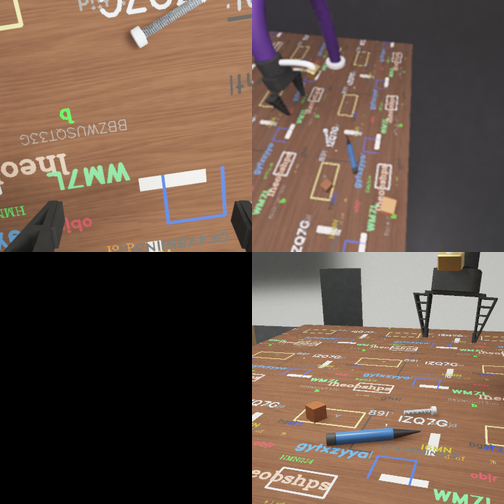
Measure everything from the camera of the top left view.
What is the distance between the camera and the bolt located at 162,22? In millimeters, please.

223 mm.

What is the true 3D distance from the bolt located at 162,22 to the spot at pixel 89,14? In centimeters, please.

5.7 cm.

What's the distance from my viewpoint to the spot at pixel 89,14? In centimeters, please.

22.9 cm.

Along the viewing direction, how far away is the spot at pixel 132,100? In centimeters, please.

25.1 cm.

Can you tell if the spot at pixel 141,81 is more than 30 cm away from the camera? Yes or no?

No.

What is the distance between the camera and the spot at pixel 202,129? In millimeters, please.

261 mm.

